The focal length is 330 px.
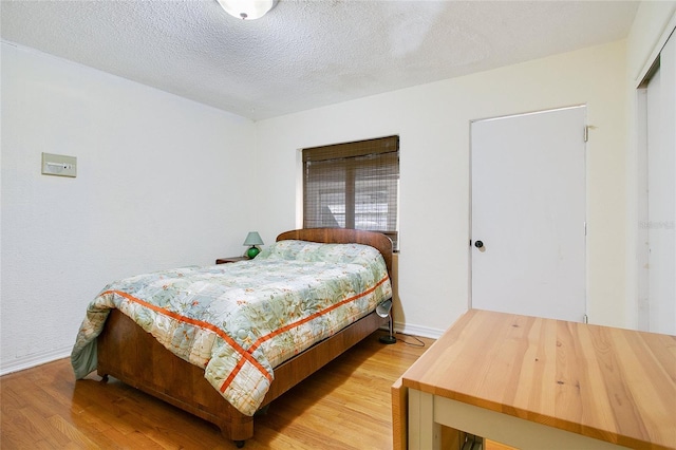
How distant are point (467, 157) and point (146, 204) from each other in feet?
10.0

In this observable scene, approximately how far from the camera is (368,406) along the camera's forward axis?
197 cm

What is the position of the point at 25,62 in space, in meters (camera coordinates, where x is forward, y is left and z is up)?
(2.47, 2.35, 1.22)

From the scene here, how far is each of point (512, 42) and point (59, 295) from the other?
4017 millimetres

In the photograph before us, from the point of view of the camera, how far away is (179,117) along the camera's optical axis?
346 centimetres

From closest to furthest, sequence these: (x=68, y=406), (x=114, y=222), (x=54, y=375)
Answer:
1. (x=68, y=406)
2. (x=54, y=375)
3. (x=114, y=222)

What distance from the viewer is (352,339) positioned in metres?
2.48

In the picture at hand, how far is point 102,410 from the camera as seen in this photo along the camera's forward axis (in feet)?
6.27

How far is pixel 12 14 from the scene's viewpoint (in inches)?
81.6

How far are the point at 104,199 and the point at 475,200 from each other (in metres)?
3.29

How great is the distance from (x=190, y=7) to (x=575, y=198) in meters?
3.00

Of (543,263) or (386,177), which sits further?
(386,177)

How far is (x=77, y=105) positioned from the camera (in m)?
2.74

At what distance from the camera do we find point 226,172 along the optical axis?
3.98 meters

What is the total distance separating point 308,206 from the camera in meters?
4.02

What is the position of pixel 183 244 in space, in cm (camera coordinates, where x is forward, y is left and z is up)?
(350, 165, -21)

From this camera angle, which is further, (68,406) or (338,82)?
(338,82)

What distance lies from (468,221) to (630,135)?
1227mm

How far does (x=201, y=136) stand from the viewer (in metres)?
3.69

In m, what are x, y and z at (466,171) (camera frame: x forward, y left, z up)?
(2.94, -1.15, 0.48)

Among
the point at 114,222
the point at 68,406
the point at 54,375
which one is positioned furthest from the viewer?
the point at 114,222

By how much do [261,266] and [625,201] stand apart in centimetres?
283

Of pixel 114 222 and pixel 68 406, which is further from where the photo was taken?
pixel 114 222
